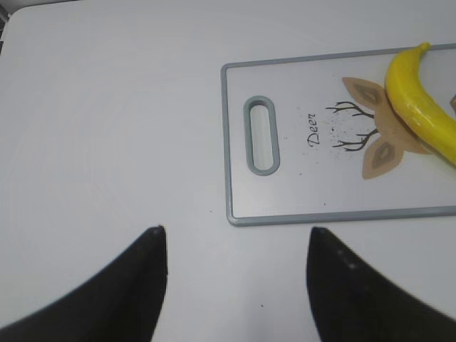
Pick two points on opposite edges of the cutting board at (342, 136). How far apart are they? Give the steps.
True size ≈ 22.5 cm
Edges: (224, 143), (411, 132)
Apparent size = √((411 - 224)² + (143 - 132)²) = 187 px
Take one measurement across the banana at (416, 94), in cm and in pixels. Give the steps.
True size ≈ 12.7 cm
Edges: (403, 51), (434, 148)
Apparent size = √((434 - 403)² + (148 - 51)²) = 102 px
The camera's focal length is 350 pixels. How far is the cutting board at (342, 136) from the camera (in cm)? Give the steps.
Depth = focal length × true size / apparent size = 350 × 22.5 / 187 = 42.1 cm
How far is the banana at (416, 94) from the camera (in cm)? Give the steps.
Depth = focal length × true size / apparent size = 350 × 12.7 / 102 = 43.6 cm
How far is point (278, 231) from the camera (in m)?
0.397
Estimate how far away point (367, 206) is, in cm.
39.3
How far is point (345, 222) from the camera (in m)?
0.395
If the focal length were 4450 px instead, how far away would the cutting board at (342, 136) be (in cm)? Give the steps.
Depth = focal length × true size / apparent size = 4450 × 22.5 / 187 = 535.4 cm
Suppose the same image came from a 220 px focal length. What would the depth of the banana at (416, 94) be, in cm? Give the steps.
Depth = focal length × true size / apparent size = 220 × 12.7 / 102 = 27.4 cm
